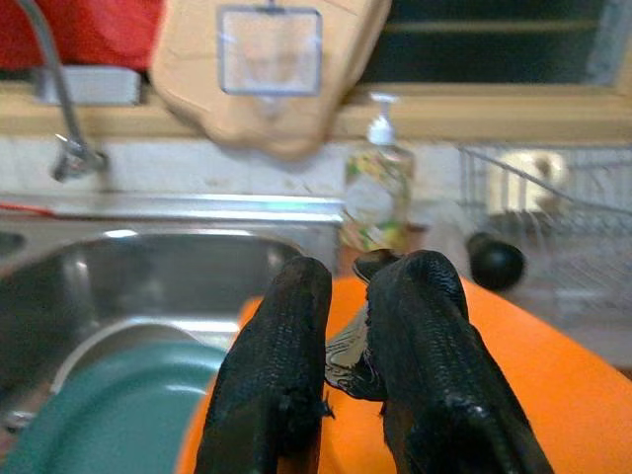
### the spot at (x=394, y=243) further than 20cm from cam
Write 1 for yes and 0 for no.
1

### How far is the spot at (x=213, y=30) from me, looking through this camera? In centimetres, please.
about 53.0cm

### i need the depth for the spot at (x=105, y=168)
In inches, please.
about 24.2in

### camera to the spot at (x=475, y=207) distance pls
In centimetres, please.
about 54.3cm

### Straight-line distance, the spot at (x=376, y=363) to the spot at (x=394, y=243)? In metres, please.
about 0.396m

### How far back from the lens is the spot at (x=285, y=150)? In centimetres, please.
about 56.2cm

